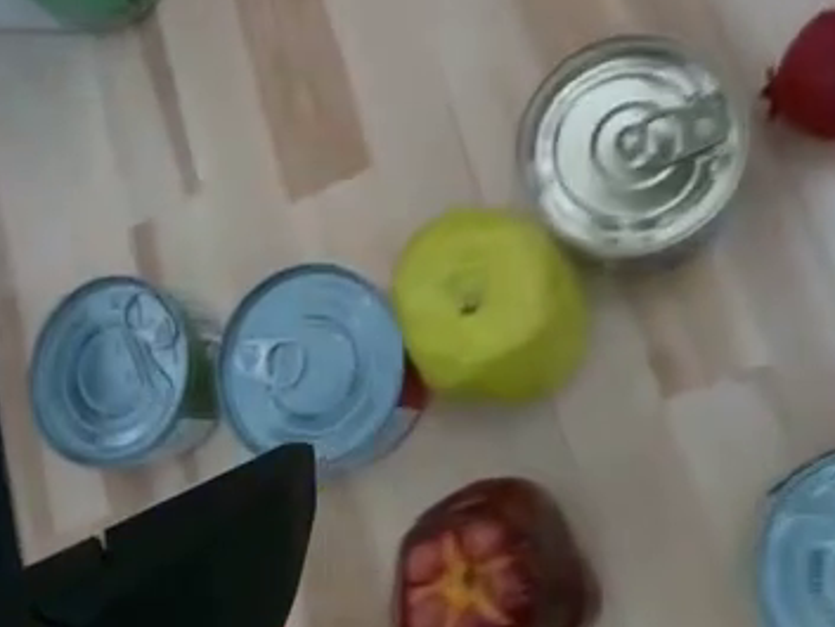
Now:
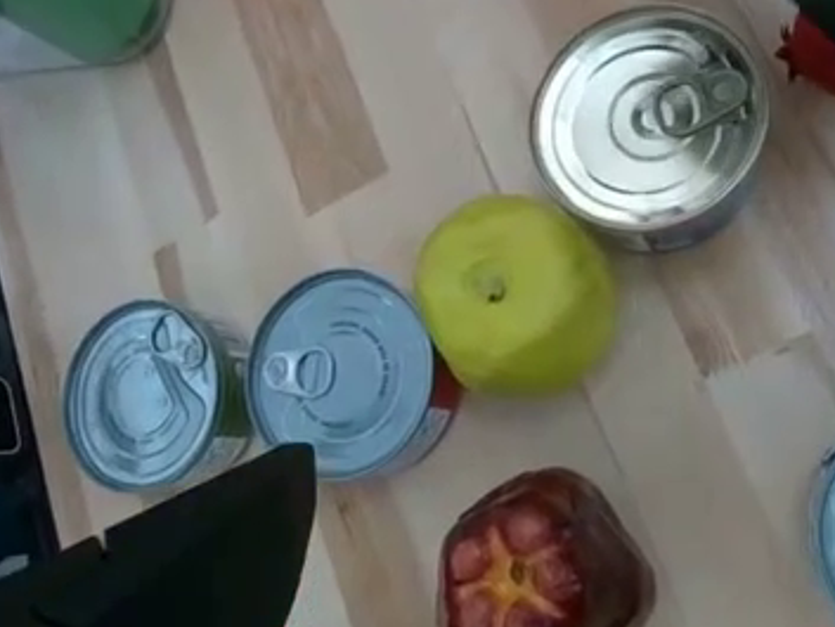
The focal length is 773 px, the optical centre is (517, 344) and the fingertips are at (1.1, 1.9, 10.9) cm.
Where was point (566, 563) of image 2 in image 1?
[518, 573]
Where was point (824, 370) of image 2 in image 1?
[776, 402]
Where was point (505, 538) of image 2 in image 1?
[460, 544]
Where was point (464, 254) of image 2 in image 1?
[444, 262]
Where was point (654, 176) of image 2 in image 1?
[632, 202]
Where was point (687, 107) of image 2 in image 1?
[670, 138]
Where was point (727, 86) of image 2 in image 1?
[710, 121]
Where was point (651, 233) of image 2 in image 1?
[625, 257]
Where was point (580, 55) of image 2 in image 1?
[572, 75]
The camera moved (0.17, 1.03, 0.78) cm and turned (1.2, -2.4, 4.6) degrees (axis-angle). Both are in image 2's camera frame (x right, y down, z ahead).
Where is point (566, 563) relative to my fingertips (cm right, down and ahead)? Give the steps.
Match in image 1: (518, 573)
Lens distortion: small
Corrected for the turn = (518, 573) rotated by (-1.2, 2.4, -4.6) degrees = (570, 589)
Parallax in y = 589 - 563 = 26 px
Pixels from centre = 589 - 344 = 245 px
Depth = (focal length · move down - pixels from centre · move ahead) / parallax = (773 · 1.03 - 245 · 0.78) / 26 = (796.19 - 191.1) / 26 = 605.09 / 26 = 23.3 cm
Right of the camera = (x - centre x) · depth / focal length = (566 - 517) · 23.3 / 773 = 1.5 cm
Down from the camera = (y - centre y) · depth / focal length = (563 - 344) · 23.3 / 773 = 6.6 cm
Offset = (right, down, depth) - fingertips = (1.5, 6.6, 23.3) - (1.1, 1.9, 10.9) = (0.4, 4.7, 12.4) cm
Between the fingers? no
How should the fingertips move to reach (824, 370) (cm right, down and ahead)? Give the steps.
Match in image 1: (776, 402)
Lens distortion: small
Corrected for the turn = (776, 402) rotated by (-1.2, 2.4, -4.6) degrees = (818, 397)
Parallax in y = 397 - 370 = 27 px
Pixels from centre = 397 - 344 = 53 px
Depth = (focal length · move down - pixels from centre · move ahead) / parallax = (773 · 1.03 - 53 · 0.78) / 27 = (796.19 - 41.34) / 27 = 754.85 / 27 = 28.0 cm
Right of the camera = (x - centre x) · depth / focal length = (824 - 517) · 28.0 / 773 = 11.1 cm
Down from the camera = (y - centre y) · depth / focal length = (370 - 344) · 28.0 / 773 = 0.9 cm
Offset = (right, down, depth) - fingertips = (11.1, 0.9, 28.0) - (1.1, 1.9, 10.9) = (10.0, -1.0, 17.1) cm
Between the fingers? no
